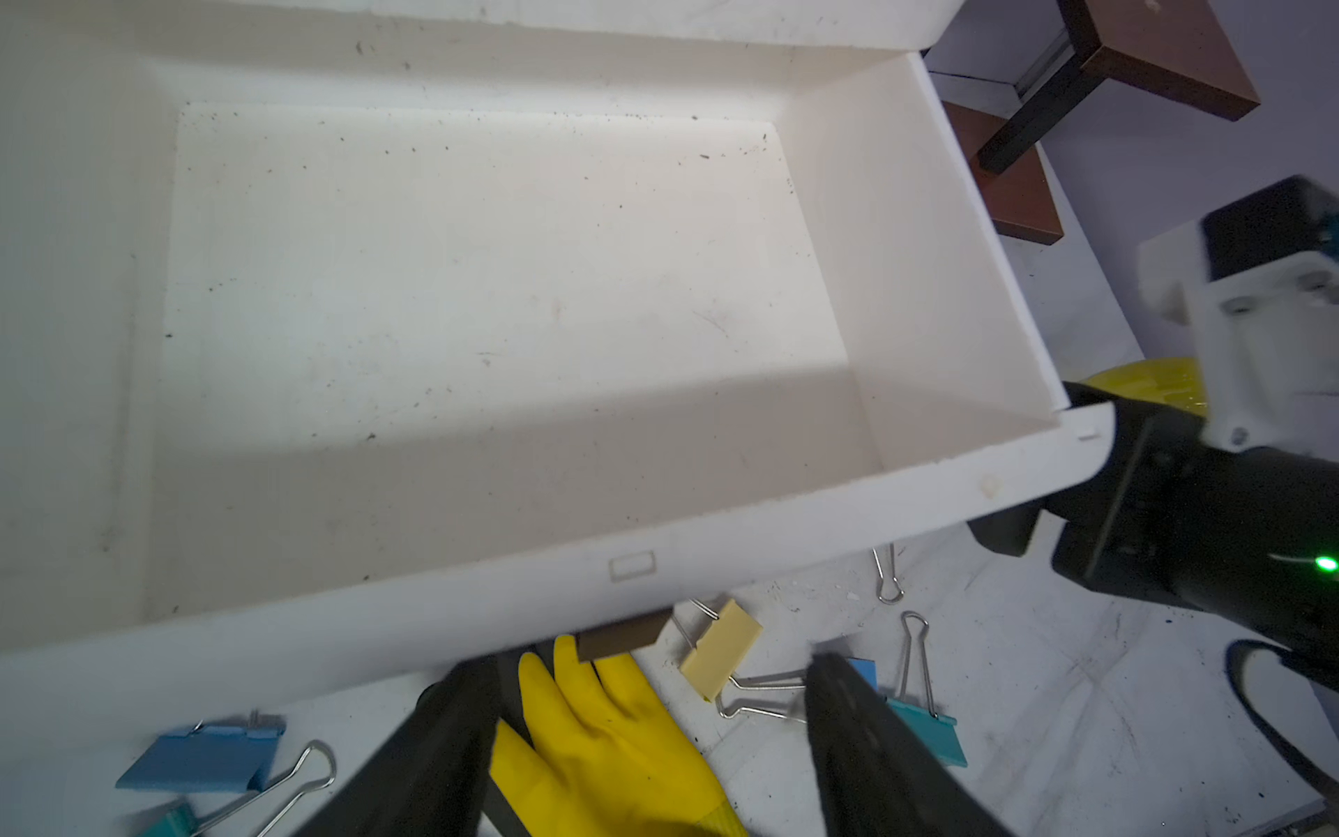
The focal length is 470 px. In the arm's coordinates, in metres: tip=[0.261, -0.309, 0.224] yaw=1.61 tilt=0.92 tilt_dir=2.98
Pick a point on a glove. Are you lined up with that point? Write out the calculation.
Glove: at (611, 777)
Where the gripper would land if it went straight down: (578, 655)
Error right in the picture ≈ 0.021 m
Error up in the picture ≈ -0.054 m
Picture right, in the arm's axes = (cos(yaw), sin(yaw)) = (cos(1.61), sin(1.61)) = (-0.039, 0.999)
Picture up, in the arm's axes = (-sin(yaw), cos(yaw)) = (-0.999, -0.039)
Move = error right × picture right + error up × picture up = 0.021 × (-0.039, 0.999) + (-0.054) × (-0.999, -0.039) = (0.053, 0.023) m
Target = tip + move = (0.261, -0.309) + (0.053, 0.023) = (0.314, -0.286) m
Length of the move = √(0.053² + 0.023²) = 0.058 m
Lined up (within 0.02 m)? 0.058 ≥ 0.02, so no
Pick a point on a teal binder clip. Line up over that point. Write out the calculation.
Teal binder clip: at (932, 725)
Where the gripper would land if it went straight down: (578, 655)
Error right in the picture ≈ 0.225 m
Error up in the picture ≈ -0.041 m
Picture right, in the arm's axes = (cos(yaw), sin(yaw)) = (cos(1.61), sin(1.61)) = (-0.039, 0.999)
Picture up, in the arm's axes = (-sin(yaw), cos(yaw)) = (-0.999, -0.039)
Move = error right × picture right + error up × picture up = 0.225 × (-0.039, 0.999) + (-0.041) × (-0.999, -0.039) = (0.032, 0.226) m
Target = tip + move = (0.261, -0.309) + (0.032, 0.226) = (0.293, -0.083) m
Length of the move = √(0.032² + 0.226²) = 0.228 m
Lined up before moving (within 0.02 m)? 0.228 ≥ 0.02, so no
